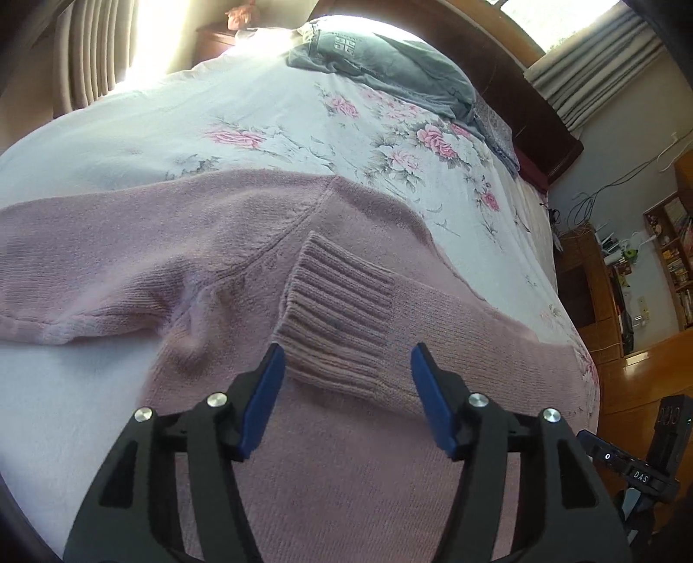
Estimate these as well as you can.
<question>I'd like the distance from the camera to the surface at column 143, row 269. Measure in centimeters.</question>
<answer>12.7</answer>
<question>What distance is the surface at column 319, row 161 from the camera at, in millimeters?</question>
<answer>404</answer>
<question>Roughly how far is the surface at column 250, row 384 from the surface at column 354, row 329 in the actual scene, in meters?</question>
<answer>0.096</answer>
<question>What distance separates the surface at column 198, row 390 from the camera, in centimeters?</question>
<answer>11.6</answer>
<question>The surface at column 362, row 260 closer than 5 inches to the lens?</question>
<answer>No.</answer>
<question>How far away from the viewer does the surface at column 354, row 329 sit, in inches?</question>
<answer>6.7</answer>
